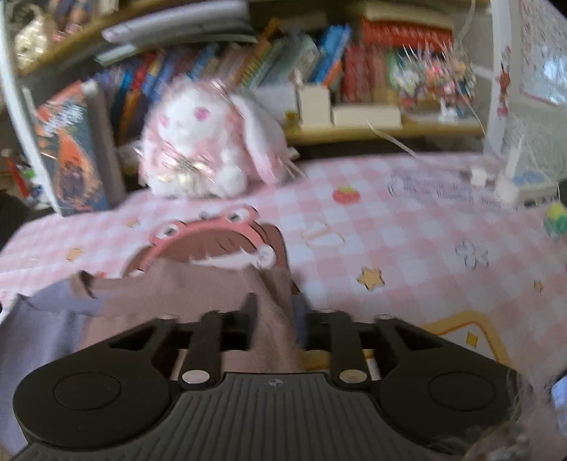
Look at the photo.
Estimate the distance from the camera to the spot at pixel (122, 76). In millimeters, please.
370
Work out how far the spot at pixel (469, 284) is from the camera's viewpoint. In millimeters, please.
207
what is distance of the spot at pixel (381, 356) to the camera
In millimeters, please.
70
